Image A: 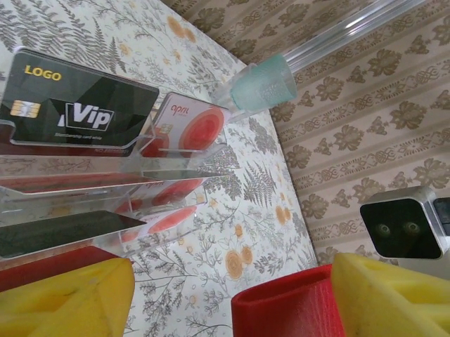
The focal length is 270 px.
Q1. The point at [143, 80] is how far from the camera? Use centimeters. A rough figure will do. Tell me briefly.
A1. The point at [143, 80] sits about 36 centimetres away.

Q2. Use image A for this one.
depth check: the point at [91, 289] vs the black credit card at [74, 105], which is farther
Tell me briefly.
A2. It would be the black credit card at [74, 105].

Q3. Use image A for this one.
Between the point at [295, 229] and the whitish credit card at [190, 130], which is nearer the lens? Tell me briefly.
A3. The nearer one is the whitish credit card at [190, 130].

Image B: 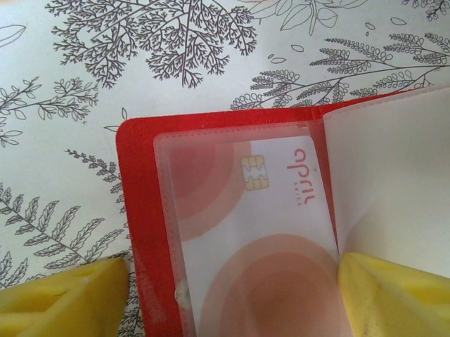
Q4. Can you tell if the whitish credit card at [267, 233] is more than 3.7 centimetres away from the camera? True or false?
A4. true

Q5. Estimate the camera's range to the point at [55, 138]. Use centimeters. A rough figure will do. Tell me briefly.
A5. I'd estimate 10 centimetres.

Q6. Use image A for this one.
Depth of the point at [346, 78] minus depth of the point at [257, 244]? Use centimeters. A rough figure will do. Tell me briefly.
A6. It's 24 centimetres farther away.

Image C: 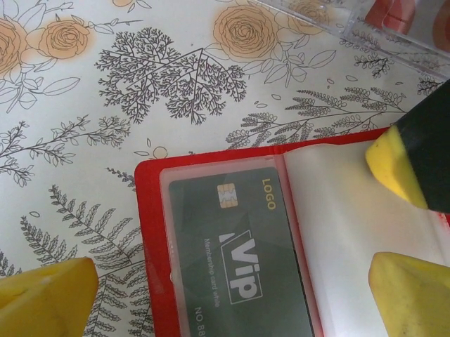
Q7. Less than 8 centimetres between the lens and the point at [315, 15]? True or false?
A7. false

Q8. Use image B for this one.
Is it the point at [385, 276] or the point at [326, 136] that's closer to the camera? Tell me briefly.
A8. The point at [385, 276] is nearer.

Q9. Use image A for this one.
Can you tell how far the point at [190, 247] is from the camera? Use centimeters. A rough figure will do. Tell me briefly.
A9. 33 centimetres from the camera.

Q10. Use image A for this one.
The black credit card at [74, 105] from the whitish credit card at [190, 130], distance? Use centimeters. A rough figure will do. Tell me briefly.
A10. Around 10 centimetres.

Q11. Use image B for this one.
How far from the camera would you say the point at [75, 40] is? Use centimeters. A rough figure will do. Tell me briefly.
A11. About 11 centimetres.

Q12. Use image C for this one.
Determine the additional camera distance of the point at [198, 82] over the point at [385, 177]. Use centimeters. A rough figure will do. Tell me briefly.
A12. The point at [198, 82] is 4 centimetres farther back.

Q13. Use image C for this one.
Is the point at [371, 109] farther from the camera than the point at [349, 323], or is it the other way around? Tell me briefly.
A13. The point at [371, 109] is the farther one.

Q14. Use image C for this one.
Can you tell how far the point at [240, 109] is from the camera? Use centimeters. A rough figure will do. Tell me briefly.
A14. 15 centimetres from the camera.

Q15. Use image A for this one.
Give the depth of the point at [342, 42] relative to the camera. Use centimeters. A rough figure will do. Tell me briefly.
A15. Around 69 centimetres.

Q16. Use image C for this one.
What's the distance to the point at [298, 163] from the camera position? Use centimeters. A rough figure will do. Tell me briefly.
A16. Depth: 14 centimetres.

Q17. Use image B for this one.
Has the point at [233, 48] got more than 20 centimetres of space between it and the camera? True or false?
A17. false

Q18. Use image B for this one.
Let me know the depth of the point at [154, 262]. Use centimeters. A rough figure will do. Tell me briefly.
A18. That's 8 centimetres.

